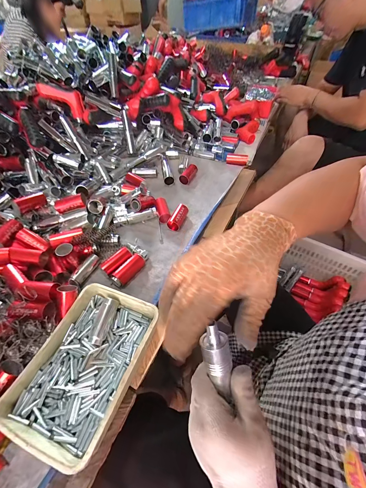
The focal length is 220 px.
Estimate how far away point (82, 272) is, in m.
0.42
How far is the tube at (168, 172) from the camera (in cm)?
64.9
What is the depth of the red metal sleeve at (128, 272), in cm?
42.9
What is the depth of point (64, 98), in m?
0.62
